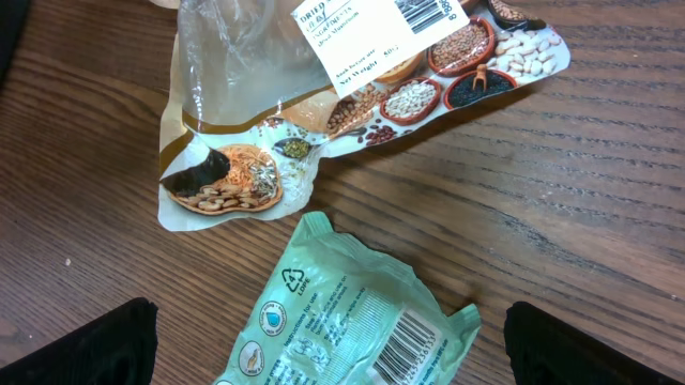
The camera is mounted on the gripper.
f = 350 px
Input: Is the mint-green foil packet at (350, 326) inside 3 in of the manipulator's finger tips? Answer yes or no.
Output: yes
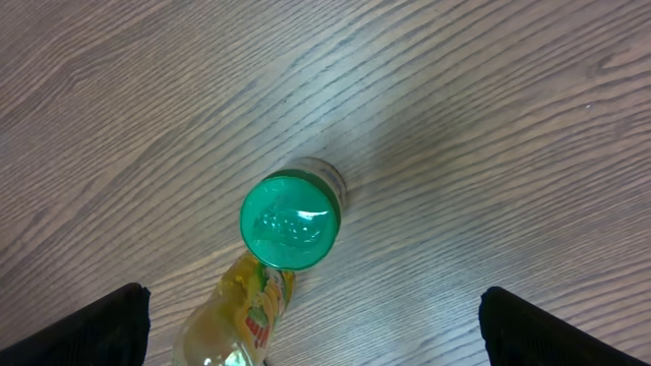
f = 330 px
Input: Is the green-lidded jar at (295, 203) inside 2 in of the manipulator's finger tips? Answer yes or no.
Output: no
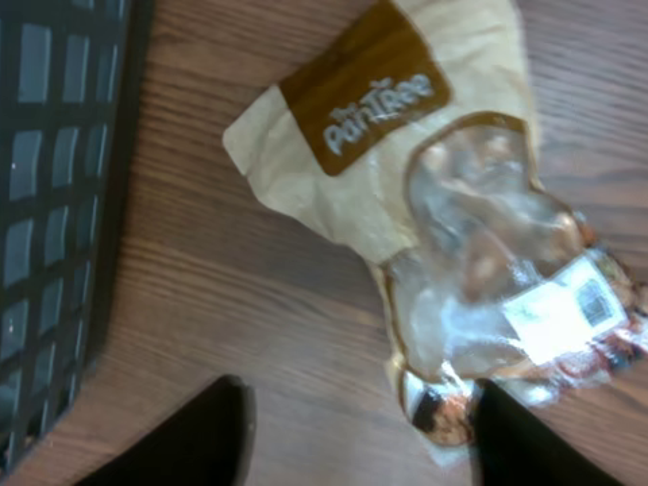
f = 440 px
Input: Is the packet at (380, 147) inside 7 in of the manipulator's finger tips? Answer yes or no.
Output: yes
